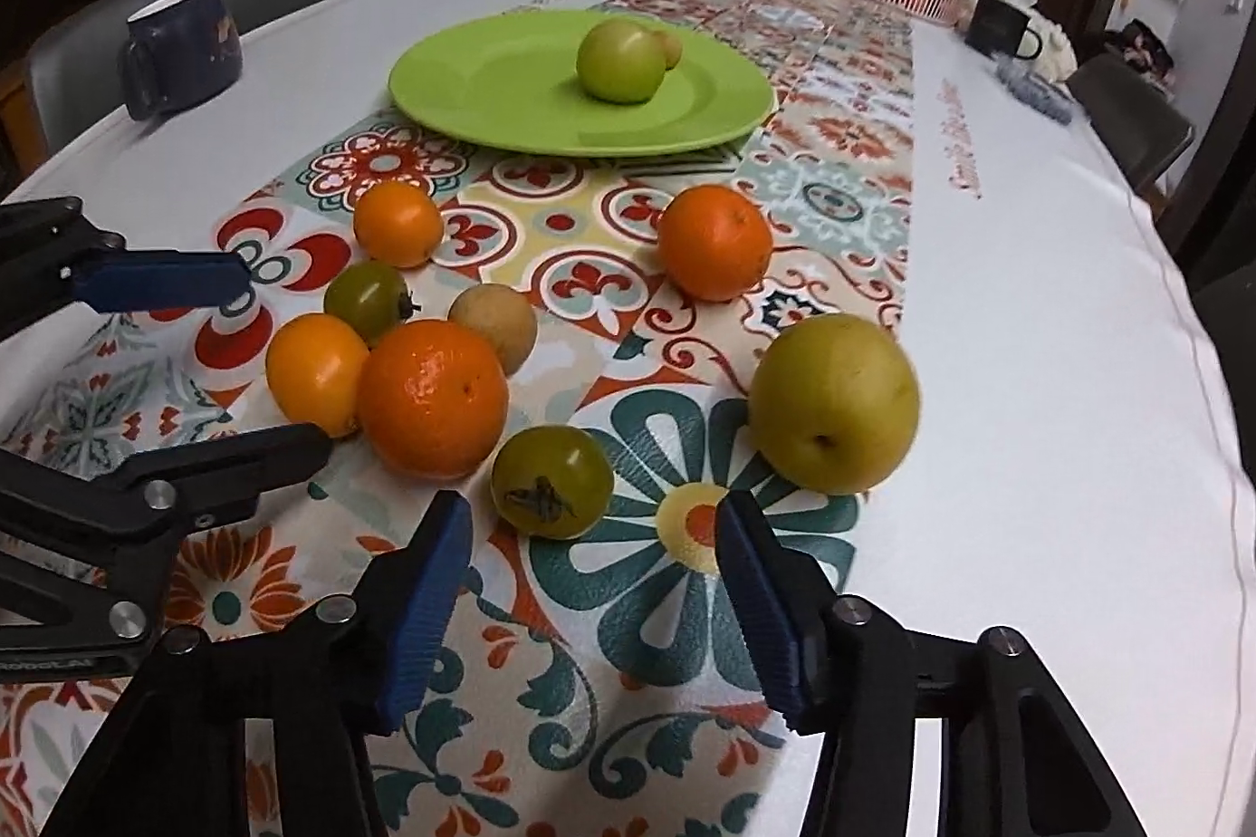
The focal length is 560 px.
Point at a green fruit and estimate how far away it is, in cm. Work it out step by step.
Position in the image: (551, 478)
Opposite edges: (491, 482), (613, 482)
Span in the image = 613 − 491 = 122 px
Real span ≈ 2.9 cm
Distance = focal length × real span ÷ span in the image = 560 × 2.9 ÷ 122 = 13.3 cm
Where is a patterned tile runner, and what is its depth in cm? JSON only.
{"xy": [592, 744], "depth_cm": 10.5}
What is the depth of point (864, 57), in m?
0.426
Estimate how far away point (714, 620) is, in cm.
12.7
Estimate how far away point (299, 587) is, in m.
0.122
